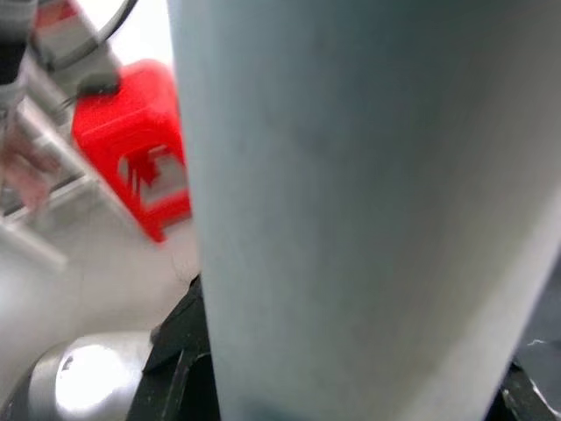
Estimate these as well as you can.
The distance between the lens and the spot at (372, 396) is 6 centimeters.
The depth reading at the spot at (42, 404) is 25 centimeters.
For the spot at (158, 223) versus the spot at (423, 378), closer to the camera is the spot at (423, 378).
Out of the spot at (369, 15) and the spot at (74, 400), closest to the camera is the spot at (369, 15).
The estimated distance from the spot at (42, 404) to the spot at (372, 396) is 29 centimeters.
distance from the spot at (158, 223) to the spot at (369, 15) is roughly 124 centimeters
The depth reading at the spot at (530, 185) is 4 centimeters.
